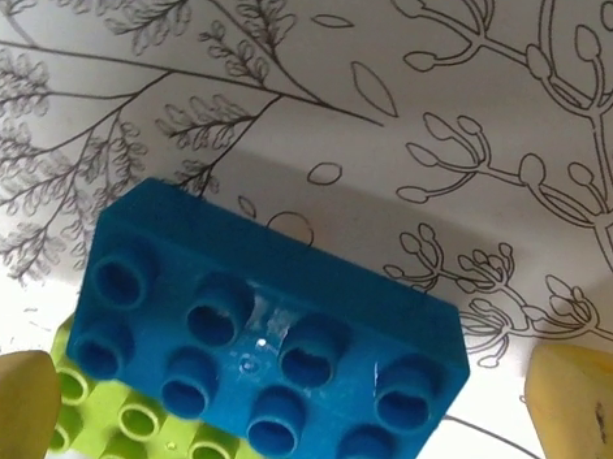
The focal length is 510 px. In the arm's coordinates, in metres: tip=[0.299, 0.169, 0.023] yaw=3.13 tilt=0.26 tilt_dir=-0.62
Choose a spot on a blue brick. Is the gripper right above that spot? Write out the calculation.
Blue brick: at (263, 337)
Spot straight below the gripper: (292, 371)
Gap right in the picture ≈ -0.003 m
Gap up in the picture ≈ 0.012 m
Picture right, in the arm's axes = (cos(yaw), sin(yaw)) = (cos(3.13), sin(3.13)) = (-1.000, 0.012)
Picture up, in the arm's axes = (-sin(yaw), cos(yaw)) = (-0.012, -1.000)
Move = gap right × picture right + gap up × picture up = -0.003 × (-1.000, 0.012) + 0.012 × (-0.012, -1.000) = (0.003, -0.012) m
Target = tip + move = (0.299, 0.169) + (0.003, -0.012) = (0.302, 0.157) m
Distance to move = √(0.003² + (-0.012)²) = 0.012 m
Lined up (within 0.02 m)? 0.012 < 0.02, so yes
